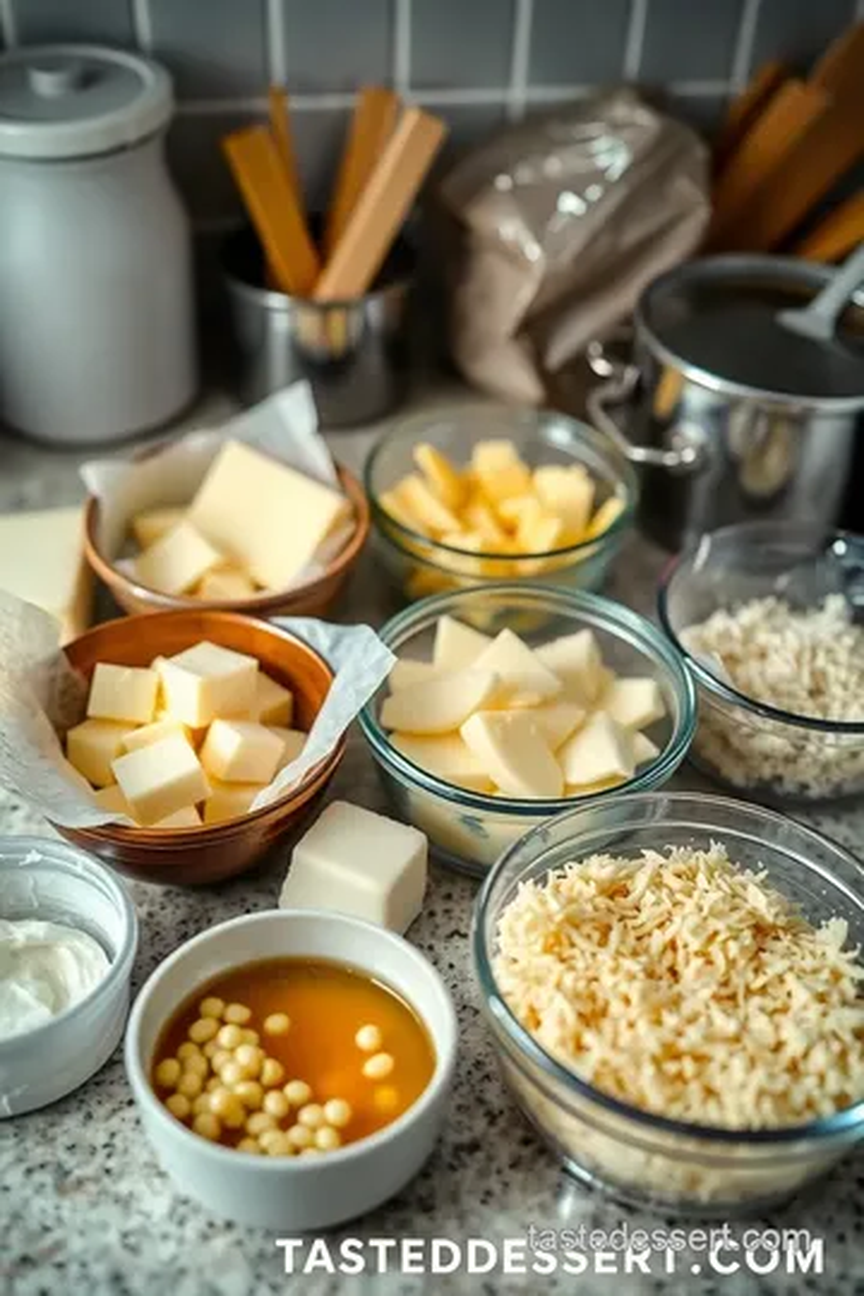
What does the wooden bowl of butter cube near (193, 740) measure across? Measure in m.
0.106 m wide.
What does the glass bowl of butter cube near (522, 714) measure across? Measure in m.
0.125 m wide.
What does the bowl of honey near (291, 1066) measure across? Measure in m.
0.109 m wide.
What does the white ceramic bowl near (306, 1174) measure across? Measure in m.
0.105 m wide.
What does the wooden bowl near (231, 834) measure across? Measure in m.
0.105 m wide.
